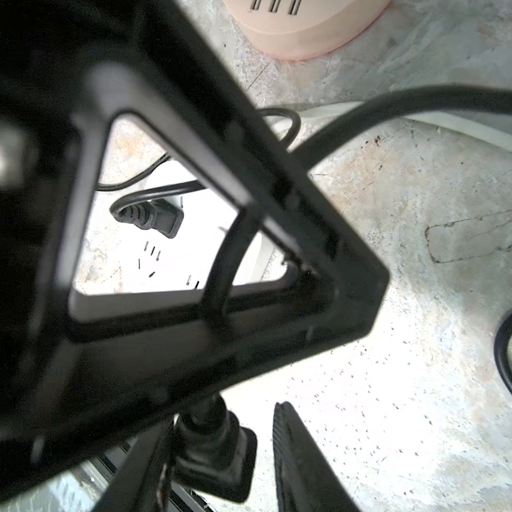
Prompt: How should I move — left/right, up/down — so the gripper aims at the peach hub near <304, 19>? Give it in cm.
Response: 4.4 cm to the right and 11.6 cm up, then it's aligned.

Prompt: depth from camera for the peach hub near <304, 19>
Give it in cm.
Response: I'd say 16.3 cm.

